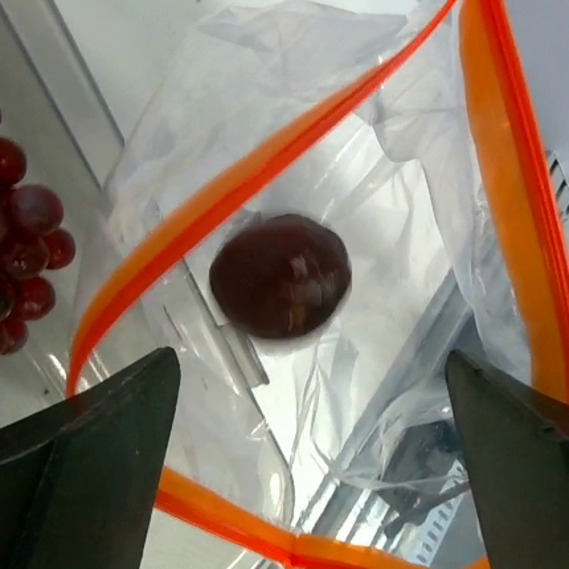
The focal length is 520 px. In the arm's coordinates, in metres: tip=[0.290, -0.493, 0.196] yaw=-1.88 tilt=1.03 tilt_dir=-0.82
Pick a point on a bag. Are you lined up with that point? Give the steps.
Bag: at (233, 136)
Where the gripper would land if lowered vertically: (113, 321)
Error right in the image ~ 0.068 m
Error up in the image ~ 0.114 m
Image right, in the arm's axes = (cos(yaw), sin(yaw)) = (cos(-1.88), sin(-1.88)) = (-0.304, -0.953)
Image up, in the arm's axes = (-sin(yaw), cos(yaw)) = (0.953, -0.304)
Move = error right * image right + error up * image up = 0.068 * (-0.304, -0.953) + 0.114 * (0.953, -0.304) = (0.088, -0.099) m
Target = tip + move = (0.290, -0.493) + (0.088, -0.099) = (0.378, -0.592) m
Length of the move = sqrt(0.088**2 + (-0.099)**2) = 0.132 m
Lined up (within 0.02 m)? 0.132 >= 0.02, so no
